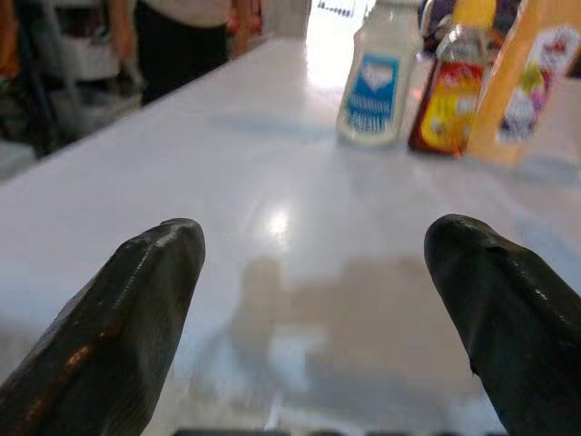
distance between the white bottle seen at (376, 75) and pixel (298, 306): 20.7 cm
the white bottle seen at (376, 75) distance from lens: 30.4 cm
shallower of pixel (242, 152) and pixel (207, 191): pixel (207, 191)
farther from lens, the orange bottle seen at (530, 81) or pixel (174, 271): the orange bottle seen at (530, 81)
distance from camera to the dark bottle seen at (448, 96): 31.3 cm
